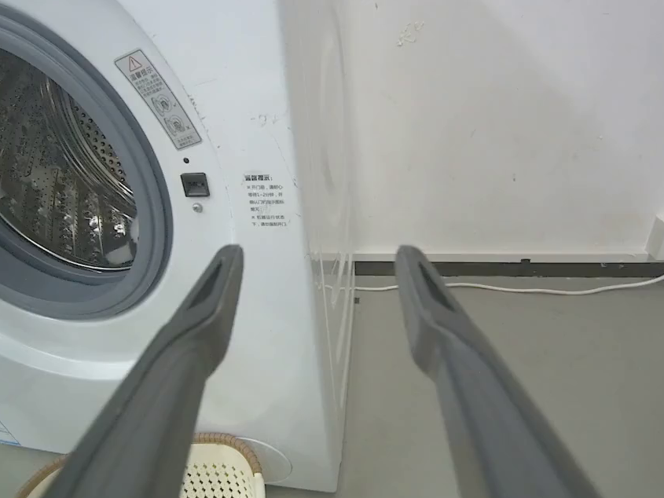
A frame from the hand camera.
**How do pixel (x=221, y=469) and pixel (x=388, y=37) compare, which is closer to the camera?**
pixel (x=221, y=469)

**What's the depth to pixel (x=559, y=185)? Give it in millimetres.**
821

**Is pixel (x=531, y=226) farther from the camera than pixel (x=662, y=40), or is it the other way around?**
pixel (x=531, y=226)

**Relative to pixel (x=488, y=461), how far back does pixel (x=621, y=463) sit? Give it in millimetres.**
517

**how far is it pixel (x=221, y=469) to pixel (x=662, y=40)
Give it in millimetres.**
1001

